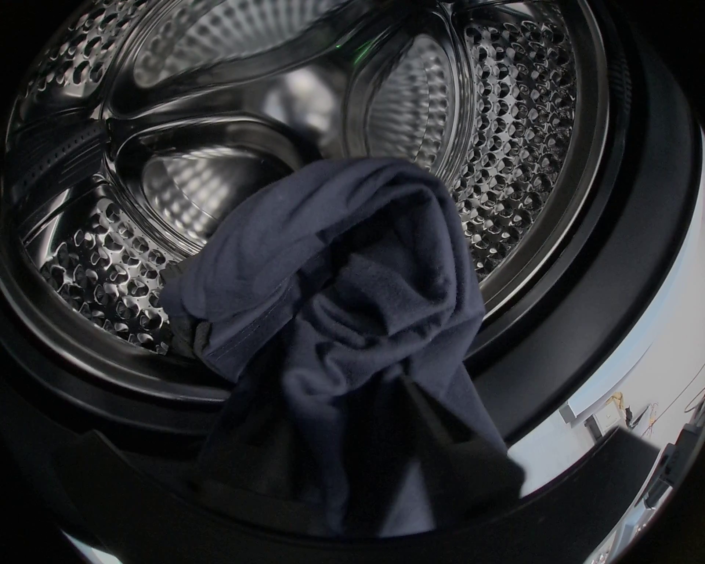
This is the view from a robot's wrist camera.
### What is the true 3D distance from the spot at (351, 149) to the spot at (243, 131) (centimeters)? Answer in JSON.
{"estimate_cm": 12.2}

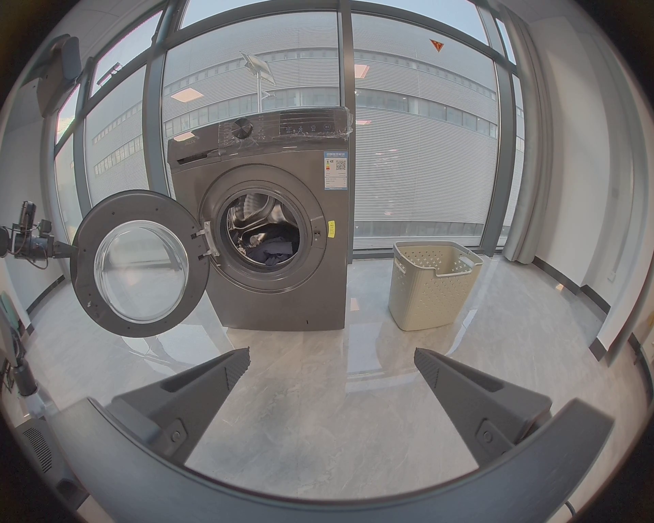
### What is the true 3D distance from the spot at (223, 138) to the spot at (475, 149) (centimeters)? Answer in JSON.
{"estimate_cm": 175.6}

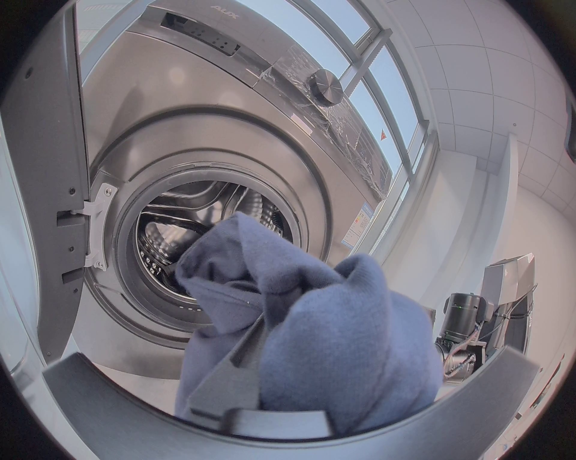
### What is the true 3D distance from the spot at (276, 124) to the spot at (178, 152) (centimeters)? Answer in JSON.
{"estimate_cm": 12.8}

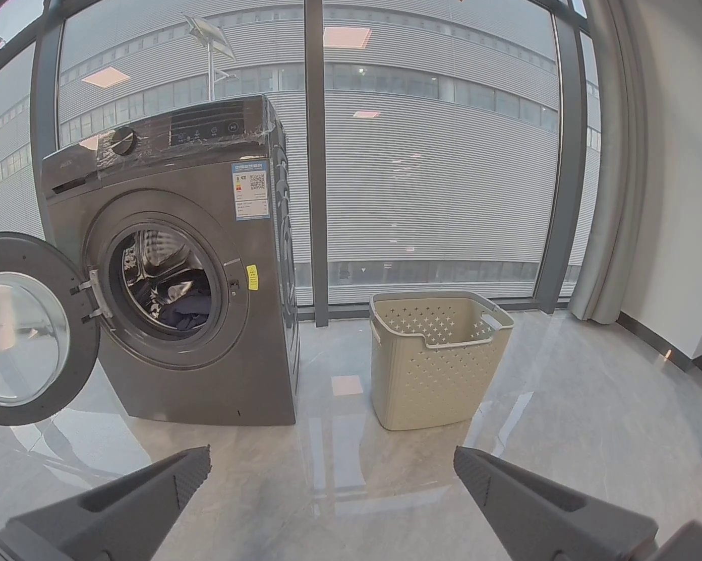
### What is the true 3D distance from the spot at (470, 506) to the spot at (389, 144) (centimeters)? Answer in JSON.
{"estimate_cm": 134.7}

